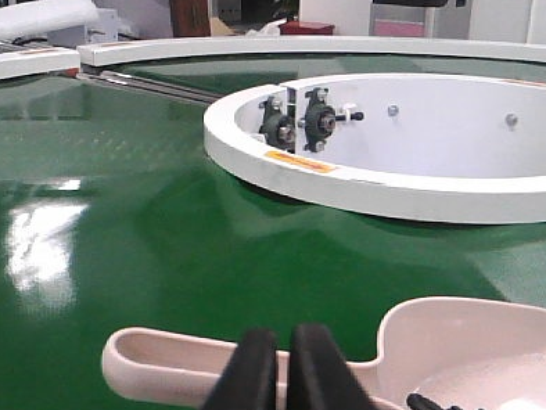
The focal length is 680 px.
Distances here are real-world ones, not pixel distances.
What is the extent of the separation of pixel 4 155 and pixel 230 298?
47.1 cm

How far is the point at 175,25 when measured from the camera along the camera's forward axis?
1.94 metres

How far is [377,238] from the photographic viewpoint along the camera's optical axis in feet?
2.00

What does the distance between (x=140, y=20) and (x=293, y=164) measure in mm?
1480

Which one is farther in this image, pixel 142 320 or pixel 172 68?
pixel 172 68

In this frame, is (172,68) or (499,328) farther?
(172,68)

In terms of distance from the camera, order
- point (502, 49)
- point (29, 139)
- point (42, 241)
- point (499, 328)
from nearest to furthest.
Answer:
point (499, 328), point (42, 241), point (29, 139), point (502, 49)

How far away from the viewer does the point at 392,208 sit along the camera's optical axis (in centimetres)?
64.2

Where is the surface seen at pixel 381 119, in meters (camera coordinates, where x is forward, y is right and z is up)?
(1.169, 0.186, 0.146)

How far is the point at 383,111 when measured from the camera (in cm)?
116.9

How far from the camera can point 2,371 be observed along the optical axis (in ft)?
1.38

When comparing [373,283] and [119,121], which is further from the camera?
[119,121]

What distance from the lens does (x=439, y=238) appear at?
0.61m

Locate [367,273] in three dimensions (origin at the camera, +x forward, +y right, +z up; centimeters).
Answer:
(54.7, 7.6, -5.5)

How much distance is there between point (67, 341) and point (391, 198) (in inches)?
12.71

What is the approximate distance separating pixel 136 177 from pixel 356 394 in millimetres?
697

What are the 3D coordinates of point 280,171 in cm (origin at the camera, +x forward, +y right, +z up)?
(68.8, 0.7, 3.4)

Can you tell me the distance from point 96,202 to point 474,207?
0.37 m

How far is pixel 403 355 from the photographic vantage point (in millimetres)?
393

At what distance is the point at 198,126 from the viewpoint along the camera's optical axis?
978mm

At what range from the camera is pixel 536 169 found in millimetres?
1073

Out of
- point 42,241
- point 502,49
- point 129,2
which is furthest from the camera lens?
point 129,2

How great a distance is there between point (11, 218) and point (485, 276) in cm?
43.2
